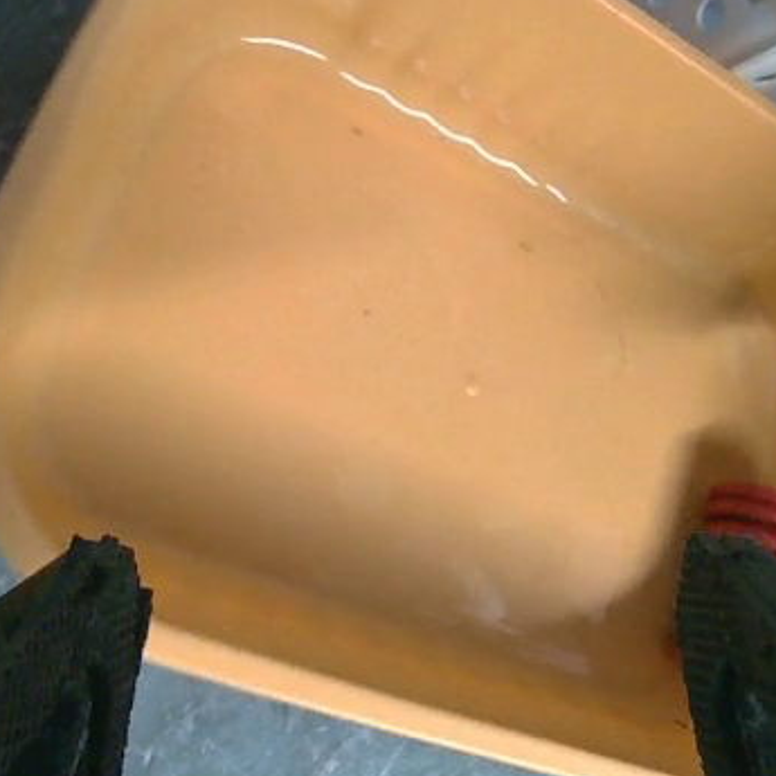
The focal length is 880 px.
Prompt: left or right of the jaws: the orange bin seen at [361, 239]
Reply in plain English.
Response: From what I can see, left.

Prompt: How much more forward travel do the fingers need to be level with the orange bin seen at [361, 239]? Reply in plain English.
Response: I'd say 146 mm.

